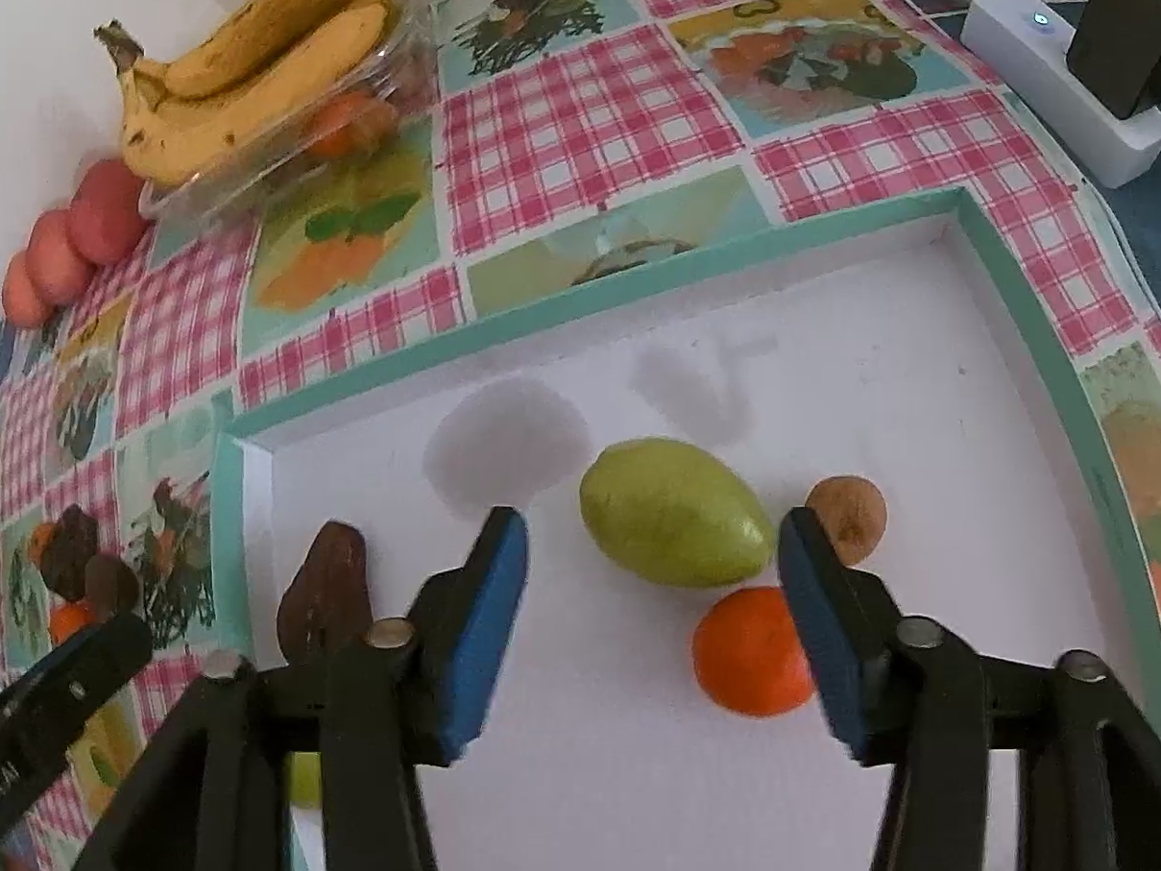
Would it be false to say the tan round fruit @ (851, 505) is to the left of the green mango-shaped fruit @ (664, 509) from the camera's view?
Options: yes | no
-> yes
Pushing the white adapter from its left side in the image, would it travel toward the edge or the middle of the photo?
Options: the edge | the middle
-> the edge
If the image were mirrored left-to-right, which side would the white adapter be on relative to the green mango-shaped fruit @ (664, 509), left or right?
Options: left | right
-> left
Pushing a blind up over this picture from the bottom, which disappears first: the green mango-shaped fruit @ (664, 509) or the white adapter?
Options: the white adapter | the green mango-shaped fruit
-> the green mango-shaped fruit
